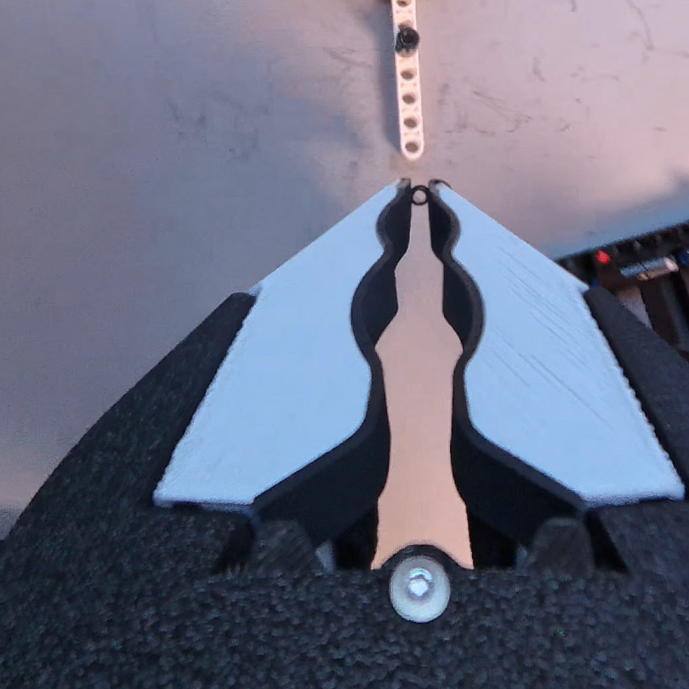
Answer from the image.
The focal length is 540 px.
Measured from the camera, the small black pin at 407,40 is 15.4 cm away.
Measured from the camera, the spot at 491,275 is 9.7 cm away.
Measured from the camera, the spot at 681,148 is 16.6 cm away.
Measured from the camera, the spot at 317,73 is 17.0 cm away.
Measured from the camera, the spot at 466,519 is 19.2 cm away.
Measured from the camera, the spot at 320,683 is 5.3 cm away.
